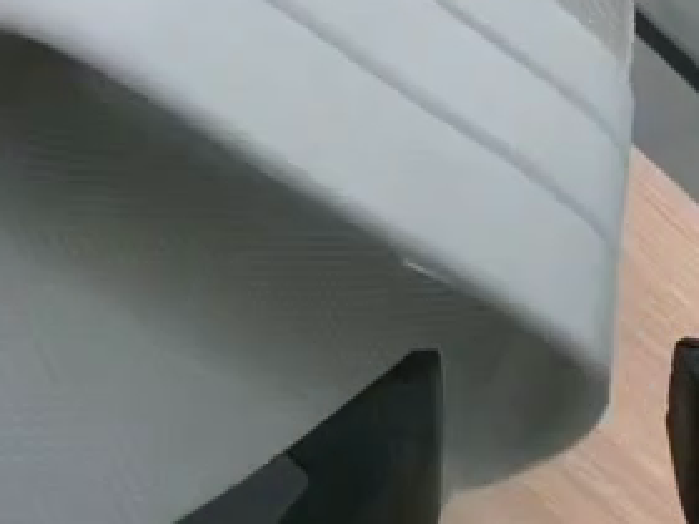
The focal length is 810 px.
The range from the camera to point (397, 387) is 93 millimeters.
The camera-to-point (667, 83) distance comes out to 1783 millimeters.
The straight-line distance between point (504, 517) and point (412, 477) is 252 millimeters.
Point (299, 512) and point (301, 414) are 71 millimeters apart.
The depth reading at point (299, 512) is 65 millimeters.
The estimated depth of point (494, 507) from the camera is 314 millimeters.
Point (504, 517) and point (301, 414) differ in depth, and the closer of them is point (301, 414).
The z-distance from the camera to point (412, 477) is 81 millimeters.
